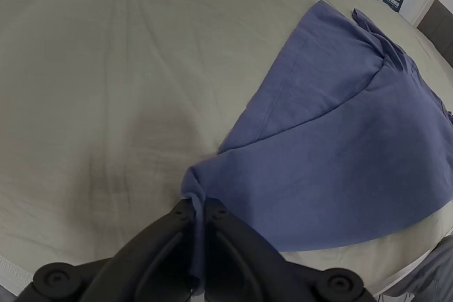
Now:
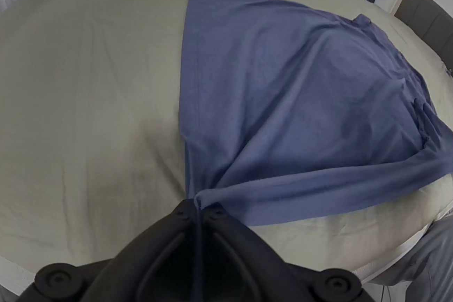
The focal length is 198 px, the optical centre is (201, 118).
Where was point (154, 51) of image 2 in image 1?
[203, 29]
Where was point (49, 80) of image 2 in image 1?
[73, 49]
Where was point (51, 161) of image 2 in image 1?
[74, 148]
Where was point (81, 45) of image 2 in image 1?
[115, 14]
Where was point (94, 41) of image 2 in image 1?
[130, 11]
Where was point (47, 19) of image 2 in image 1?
out of view
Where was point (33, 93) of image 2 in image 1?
[53, 62]
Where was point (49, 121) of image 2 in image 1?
[73, 97]
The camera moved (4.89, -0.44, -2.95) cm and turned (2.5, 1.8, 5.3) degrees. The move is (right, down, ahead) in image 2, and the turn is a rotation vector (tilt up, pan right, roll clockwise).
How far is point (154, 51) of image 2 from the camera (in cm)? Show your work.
In image 1: (203, 29)
Lens distortion: too large to triangulate
Depth by eye ≈ 24.8 cm
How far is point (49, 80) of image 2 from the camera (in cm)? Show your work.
In image 1: (73, 49)
Lens distortion: too large to triangulate
Depth by eye ≈ 21.0 cm
